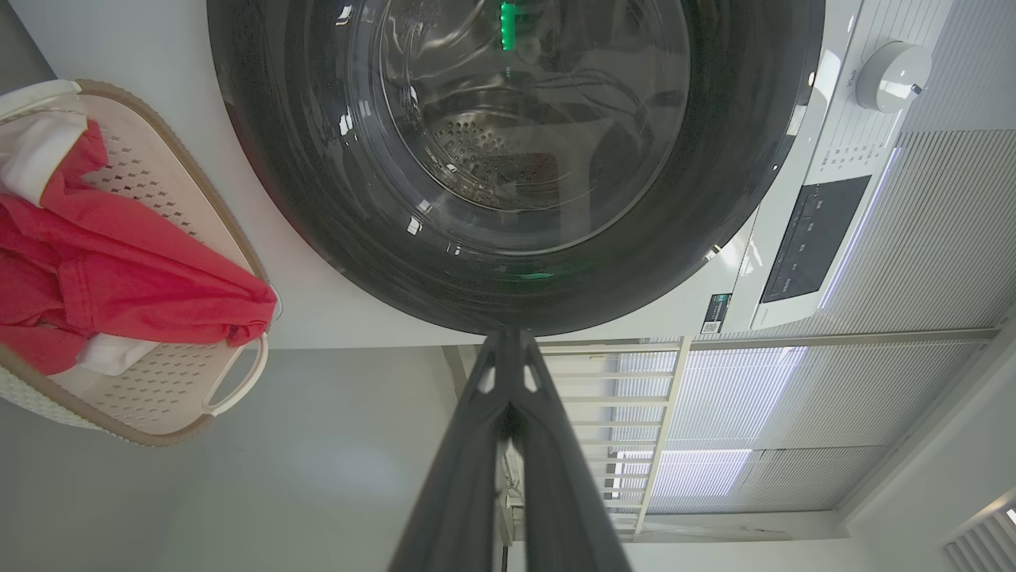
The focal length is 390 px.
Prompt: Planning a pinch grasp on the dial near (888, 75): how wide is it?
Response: Around 0.054 m across.

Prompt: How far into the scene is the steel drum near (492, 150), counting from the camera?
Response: Looks like 0.399 m.

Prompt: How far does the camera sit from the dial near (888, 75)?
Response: I'd say 0.310 m.

